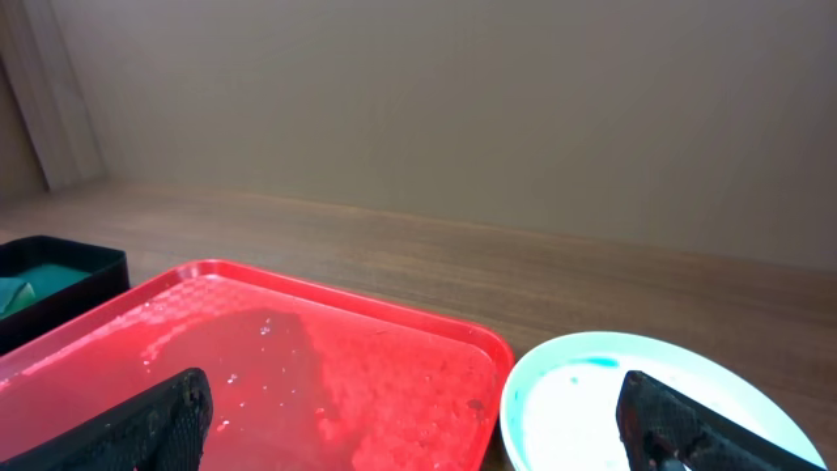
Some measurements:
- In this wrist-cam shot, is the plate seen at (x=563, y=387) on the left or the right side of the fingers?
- Right
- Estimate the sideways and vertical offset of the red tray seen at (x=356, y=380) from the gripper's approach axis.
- 49 mm left / 181 mm down
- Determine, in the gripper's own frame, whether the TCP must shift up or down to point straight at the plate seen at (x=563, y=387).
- Down
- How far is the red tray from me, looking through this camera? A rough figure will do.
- About 346 mm
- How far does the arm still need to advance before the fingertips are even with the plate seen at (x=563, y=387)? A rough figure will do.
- About 177 mm
